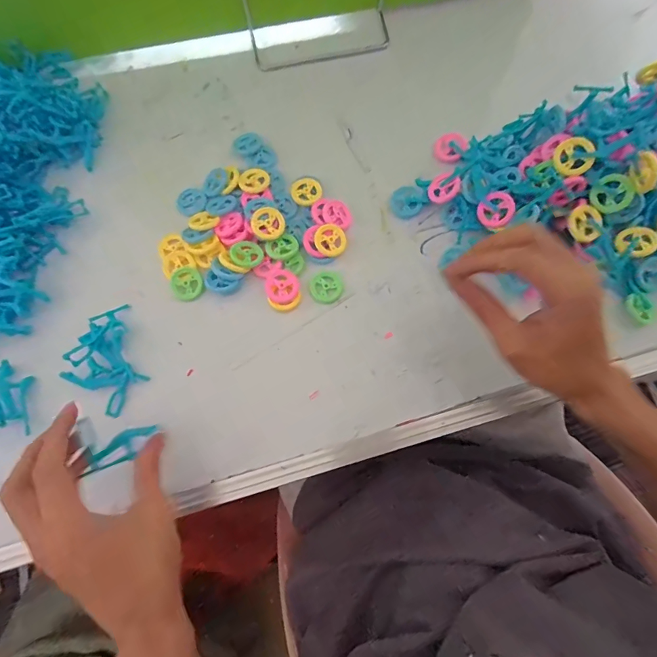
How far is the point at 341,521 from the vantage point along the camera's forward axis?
324 millimetres

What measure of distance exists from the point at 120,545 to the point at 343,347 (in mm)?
212

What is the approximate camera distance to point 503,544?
302mm

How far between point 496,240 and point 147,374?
292 mm

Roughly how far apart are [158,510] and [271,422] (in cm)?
10.4

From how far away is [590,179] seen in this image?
323mm

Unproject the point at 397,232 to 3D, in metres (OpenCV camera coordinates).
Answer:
(0.066, -0.092, 0.374)

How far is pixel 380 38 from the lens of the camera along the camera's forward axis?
437 millimetres

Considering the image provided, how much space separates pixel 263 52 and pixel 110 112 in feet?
0.582

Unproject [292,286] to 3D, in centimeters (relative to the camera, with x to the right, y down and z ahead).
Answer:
(-3.3, -3.7, 35.3)

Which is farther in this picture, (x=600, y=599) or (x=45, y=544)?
(x=600, y=599)

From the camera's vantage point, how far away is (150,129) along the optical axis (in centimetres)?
41.0

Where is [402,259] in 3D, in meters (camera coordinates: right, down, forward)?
(0.069, -0.064, 0.367)

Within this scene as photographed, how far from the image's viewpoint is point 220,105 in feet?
1.376

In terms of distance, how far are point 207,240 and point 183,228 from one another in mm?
35

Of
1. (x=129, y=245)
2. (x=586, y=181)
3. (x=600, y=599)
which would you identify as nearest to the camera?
(x=600, y=599)

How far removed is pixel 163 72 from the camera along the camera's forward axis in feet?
1.413

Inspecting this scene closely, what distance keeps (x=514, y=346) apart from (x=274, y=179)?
10.56 inches

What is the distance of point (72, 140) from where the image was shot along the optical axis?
385mm

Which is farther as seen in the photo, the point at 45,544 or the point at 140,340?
the point at 140,340

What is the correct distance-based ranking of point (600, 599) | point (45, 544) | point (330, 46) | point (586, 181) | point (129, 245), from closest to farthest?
point (45, 544) → point (600, 599) → point (586, 181) → point (129, 245) → point (330, 46)

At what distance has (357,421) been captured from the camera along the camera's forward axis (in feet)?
1.091

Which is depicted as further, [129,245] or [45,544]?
[129,245]
